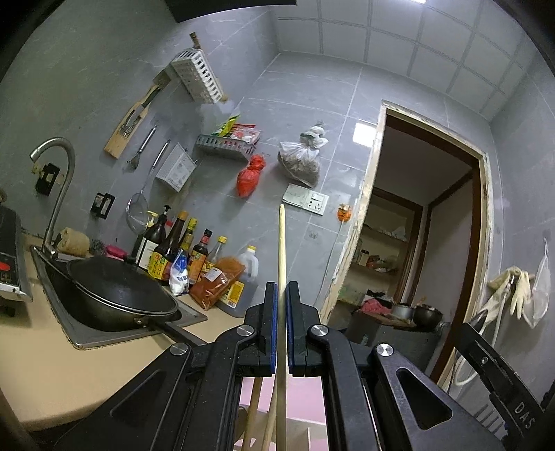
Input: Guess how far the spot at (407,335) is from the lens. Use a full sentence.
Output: The range from the camera to the spot at (407,335) is 953 millimetres.
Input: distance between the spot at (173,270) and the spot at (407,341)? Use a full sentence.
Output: In the real scene, the spot at (173,270) and the spot at (407,341) are separated by 1232 millimetres, point to point.
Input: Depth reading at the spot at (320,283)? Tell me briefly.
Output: The scene depth at the spot at (320,283) is 753 millimetres.
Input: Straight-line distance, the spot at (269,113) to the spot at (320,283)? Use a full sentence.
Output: The distance from the spot at (269,113) to the spot at (320,283) is 840 millimetres.
